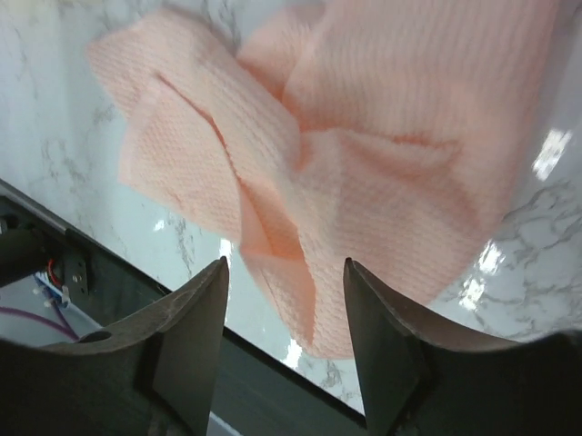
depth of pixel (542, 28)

~0.138 m

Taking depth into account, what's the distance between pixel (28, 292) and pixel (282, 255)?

~0.505 m

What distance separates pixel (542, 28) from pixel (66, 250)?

~0.481 m

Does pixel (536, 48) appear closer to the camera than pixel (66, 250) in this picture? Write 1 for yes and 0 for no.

1

